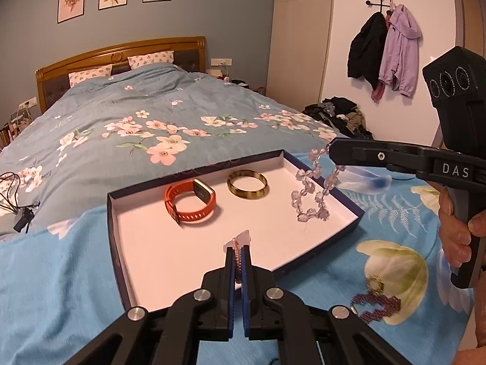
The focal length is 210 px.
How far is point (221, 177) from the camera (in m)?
0.329
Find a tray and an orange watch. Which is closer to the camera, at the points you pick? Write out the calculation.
Tray: pixel (161, 259), depth ~ 21.6 cm
Orange watch: pixel (202, 189), depth ~ 28.1 cm
Comparison: 21.6 < 28.1
Closer: tray
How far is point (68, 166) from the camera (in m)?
0.428
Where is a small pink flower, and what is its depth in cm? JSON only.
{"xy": [163, 155], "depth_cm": 49.2}
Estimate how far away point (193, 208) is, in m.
0.281
